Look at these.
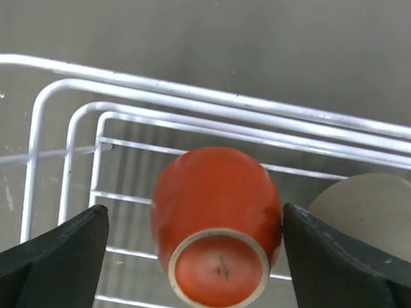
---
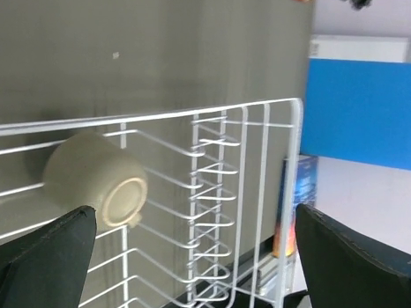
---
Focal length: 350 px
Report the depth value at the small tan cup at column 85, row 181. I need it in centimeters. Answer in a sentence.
I'd say 22.4 cm.
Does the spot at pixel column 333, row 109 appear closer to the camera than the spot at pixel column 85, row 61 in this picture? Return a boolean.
False
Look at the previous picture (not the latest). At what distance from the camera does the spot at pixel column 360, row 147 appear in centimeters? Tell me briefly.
20.6 cm, roughly.
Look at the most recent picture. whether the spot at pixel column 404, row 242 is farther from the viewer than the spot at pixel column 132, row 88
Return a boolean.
True
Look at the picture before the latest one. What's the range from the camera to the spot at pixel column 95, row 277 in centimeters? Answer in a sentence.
It's 12.7 cm away.
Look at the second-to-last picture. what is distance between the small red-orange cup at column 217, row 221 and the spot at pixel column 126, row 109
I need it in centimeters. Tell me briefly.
Around 9.7 cm.
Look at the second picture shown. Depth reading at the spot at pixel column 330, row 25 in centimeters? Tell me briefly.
Looks like 75.0 cm.
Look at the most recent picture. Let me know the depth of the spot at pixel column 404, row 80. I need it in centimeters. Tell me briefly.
Approximately 66.6 cm.
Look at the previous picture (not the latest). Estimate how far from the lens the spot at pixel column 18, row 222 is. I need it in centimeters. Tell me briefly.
Somewhere near 19.9 cm.
